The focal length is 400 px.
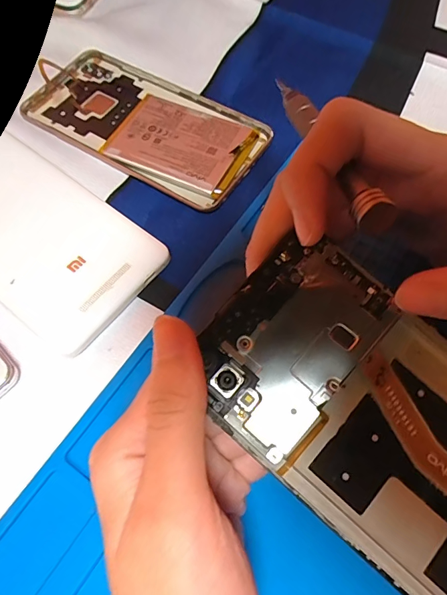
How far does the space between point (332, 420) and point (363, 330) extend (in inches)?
1.20

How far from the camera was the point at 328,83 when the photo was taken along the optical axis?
10.90 inches

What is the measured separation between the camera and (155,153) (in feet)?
0.787

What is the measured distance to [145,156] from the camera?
0.239 m

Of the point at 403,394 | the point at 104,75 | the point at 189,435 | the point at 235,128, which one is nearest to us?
the point at 189,435

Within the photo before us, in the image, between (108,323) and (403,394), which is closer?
(403,394)

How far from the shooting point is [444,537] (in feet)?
0.409

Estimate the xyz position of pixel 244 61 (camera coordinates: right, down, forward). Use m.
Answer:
(0.015, -0.166, 0.283)

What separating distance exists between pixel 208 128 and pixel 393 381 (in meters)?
0.188

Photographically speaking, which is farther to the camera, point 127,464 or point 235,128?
point 235,128

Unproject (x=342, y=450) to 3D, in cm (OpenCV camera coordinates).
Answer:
(3.8, 4.9, 12.9)

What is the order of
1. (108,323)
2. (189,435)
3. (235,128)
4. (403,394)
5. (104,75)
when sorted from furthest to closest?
(104,75)
(235,128)
(108,323)
(403,394)
(189,435)

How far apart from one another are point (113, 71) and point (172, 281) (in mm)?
170

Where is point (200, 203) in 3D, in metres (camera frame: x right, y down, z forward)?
(-0.013, -0.053, 0.227)

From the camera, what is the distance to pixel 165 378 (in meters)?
0.117

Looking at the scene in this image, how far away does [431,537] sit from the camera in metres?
0.125

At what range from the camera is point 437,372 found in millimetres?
134

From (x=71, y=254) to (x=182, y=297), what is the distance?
6.1 cm

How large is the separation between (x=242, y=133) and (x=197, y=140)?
0.090ft

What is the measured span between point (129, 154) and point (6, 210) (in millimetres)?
76

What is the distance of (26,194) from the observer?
0.752 ft

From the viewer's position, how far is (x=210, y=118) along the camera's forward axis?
0.826 feet

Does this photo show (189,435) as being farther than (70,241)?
No
